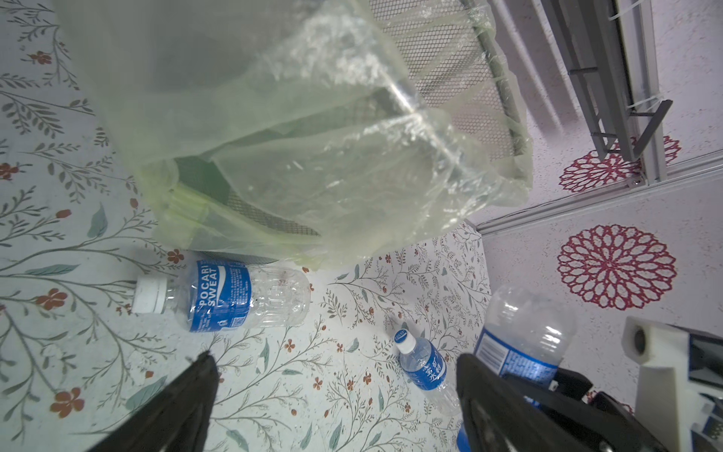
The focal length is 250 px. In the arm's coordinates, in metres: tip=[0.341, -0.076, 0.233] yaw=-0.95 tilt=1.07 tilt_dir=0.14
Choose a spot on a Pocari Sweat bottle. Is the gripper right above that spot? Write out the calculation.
Pocari Sweat bottle: pixel (231, 296)
Where the gripper would land: (200, 354)
Gap right in the image ≈ 0.003 m
Gap up in the image ≈ 0.045 m
Image right, in the arm's axes = (cos(yaw), sin(yaw)) = (cos(-0.95), sin(-0.95)) = (0.582, -0.813)
Image up, in the arm's axes = (-sin(yaw), cos(yaw)) = (0.813, 0.582)
Move = gap right × image right + gap up × image up = 0.003 × (0.582, -0.813) + 0.045 × (0.813, 0.582) = (0.038, 0.024) m
New position = tip + move = (0.341, -0.076) + (0.038, 0.024) = (0.379, -0.052) m
Length of the move = √(0.038² + 0.024²) = 0.045 m
Lined up (within 0.02 m)? 0.045 ≥ 0.02, so no
